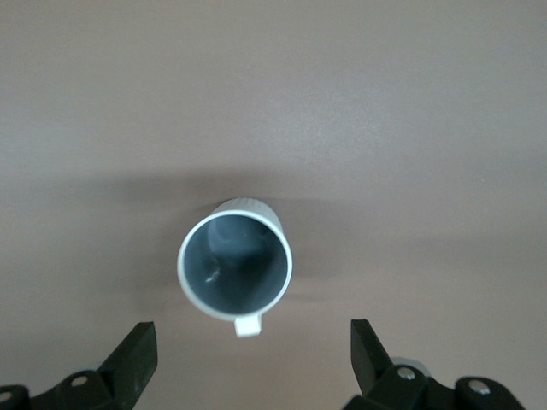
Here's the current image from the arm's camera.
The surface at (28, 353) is 0 mm above the table.
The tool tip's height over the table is 169 mm.
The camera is 321 mm above the table.
